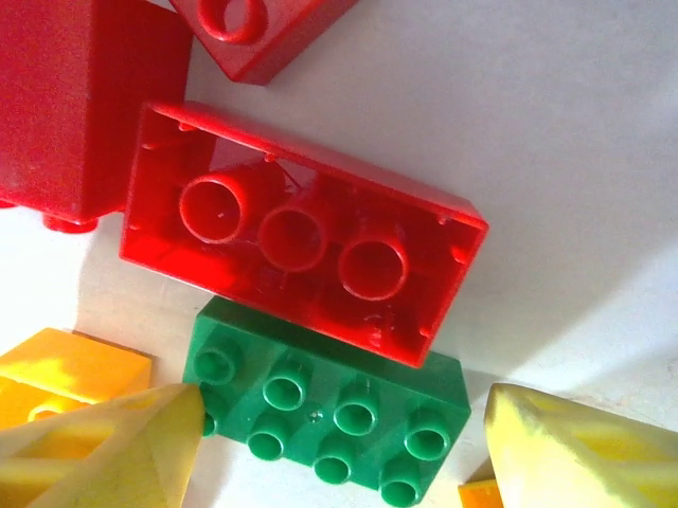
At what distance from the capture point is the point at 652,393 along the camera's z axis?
0.334 feet

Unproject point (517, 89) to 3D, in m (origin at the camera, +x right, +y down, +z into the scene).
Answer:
(0.036, -0.033, 0.083)

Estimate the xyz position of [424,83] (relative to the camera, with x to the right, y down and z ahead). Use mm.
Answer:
(18, -35, 85)

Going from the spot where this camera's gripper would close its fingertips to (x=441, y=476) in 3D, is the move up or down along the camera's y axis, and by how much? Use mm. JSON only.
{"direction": "down", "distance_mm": 31}

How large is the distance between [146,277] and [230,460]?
0.206ft

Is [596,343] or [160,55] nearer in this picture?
[160,55]

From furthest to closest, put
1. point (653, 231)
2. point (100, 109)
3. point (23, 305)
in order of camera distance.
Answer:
point (23, 305) > point (653, 231) > point (100, 109)

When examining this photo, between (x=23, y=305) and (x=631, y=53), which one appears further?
(x=23, y=305)

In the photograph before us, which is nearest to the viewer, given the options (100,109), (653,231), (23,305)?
(100,109)

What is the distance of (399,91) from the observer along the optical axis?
0.282 ft

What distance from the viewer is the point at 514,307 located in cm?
9.9

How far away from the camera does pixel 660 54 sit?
0.256 feet

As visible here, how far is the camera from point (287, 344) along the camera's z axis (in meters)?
0.090

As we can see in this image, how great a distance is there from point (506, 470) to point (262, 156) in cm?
8.4

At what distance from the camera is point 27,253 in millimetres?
111

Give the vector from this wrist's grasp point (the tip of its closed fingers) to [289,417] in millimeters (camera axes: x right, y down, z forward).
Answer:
(-12, 4, 2)

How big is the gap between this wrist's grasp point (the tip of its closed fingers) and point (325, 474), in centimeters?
1.8

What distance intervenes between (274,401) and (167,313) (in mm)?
43

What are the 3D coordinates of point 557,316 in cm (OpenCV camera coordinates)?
(5.2, 1.5, 9.8)

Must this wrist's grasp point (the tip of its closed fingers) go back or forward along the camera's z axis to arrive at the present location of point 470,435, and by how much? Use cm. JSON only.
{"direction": "forward", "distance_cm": 1.9}

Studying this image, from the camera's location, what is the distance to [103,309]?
0.375ft

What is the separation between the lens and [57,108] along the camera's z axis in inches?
2.55

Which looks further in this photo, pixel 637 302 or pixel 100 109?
pixel 637 302

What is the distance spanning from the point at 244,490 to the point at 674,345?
126mm

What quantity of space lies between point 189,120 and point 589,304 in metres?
0.095

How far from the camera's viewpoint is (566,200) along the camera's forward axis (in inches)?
3.51

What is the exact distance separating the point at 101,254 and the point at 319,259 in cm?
6.6
